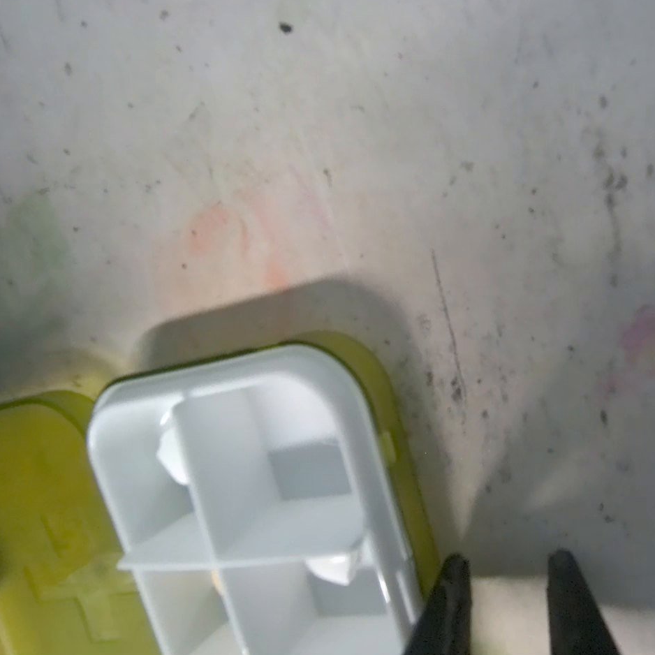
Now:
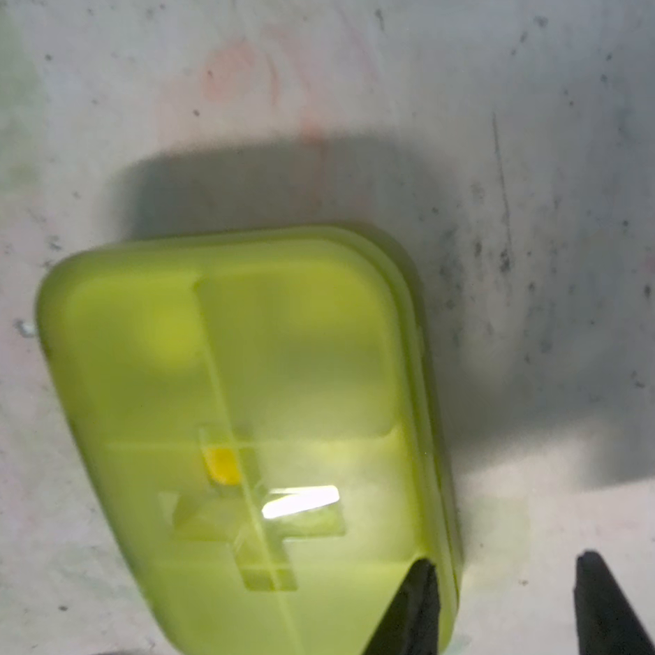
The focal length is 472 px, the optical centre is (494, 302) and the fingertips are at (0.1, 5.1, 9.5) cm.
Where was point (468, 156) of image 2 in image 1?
[413, 290]
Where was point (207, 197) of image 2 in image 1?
[195, 338]
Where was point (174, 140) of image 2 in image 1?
[167, 290]
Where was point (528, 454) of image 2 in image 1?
[500, 592]
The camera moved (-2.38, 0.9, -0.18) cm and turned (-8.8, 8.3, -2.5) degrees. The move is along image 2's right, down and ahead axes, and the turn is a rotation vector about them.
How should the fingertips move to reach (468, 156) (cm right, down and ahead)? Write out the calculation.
Same point in image 1: (413, 290)
Lens distortion: small
Without the rotation = (413, 290) rotated by (8.8, -8.3, 2.5) degrees = (340, 209)
Shift in x = 340 - 468 = -128 px
Pixels from centre = 340 - 494 = -154 px
Depth = (focal length * move right - pixels from centre * move ahead) / shift = (472 * (-2.38) - (-154) * (-0.18)) / (-128) = (-1123.36 - 27.72) / (-128) = -1151.08 / (-128) = 9.0 cm
Right of the camera: about -0.5 cm
Down from the camera: about -2.6 cm
From the fingertips = (right, down, depth) - fingertips = (-0.5, -2.6, 9.0) - (0.1, 5.1, 9.5) = (-0.6, -7.7, -0.5) cm
Is that point where the fingertips would close? no
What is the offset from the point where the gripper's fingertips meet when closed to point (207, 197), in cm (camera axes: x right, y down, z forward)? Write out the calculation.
Same point in image 1: (195, 338)
Lens distortion: small
Without the rotation = (195, 338) rotated by (8.8, -8.3, 2.5) degrees = (88, 249)
Shift in x = 88 - 207 = -119 px
Pixels from centre = 88 - 494 = -406 px
Depth = (focal length * move right - pixels from centre * move ahead) / shift = (472 * (-2.38) - (-406) * (-0.18)) / (-119) = (-1123.36 - 73.08) / (-119) = -1196.44 / (-119) = 10.1 cm
Right of the camera = (x - centre x) * depth / focal length = (207 - 494) * 10.1 / 472 = -6.1 cm
Down from the camera = (y - centre y) * depth / focal length = (197 - 302) * 10.1 / 472 = -2.2 cm
From the fingertips = (right, down, depth) - fingertips = (-6.1, -2.2, 10.1) - (0.1, 5.1, 9.5) = (-6.2, -7.3, 0.6) cm
Is that point where the fingertips would close? no
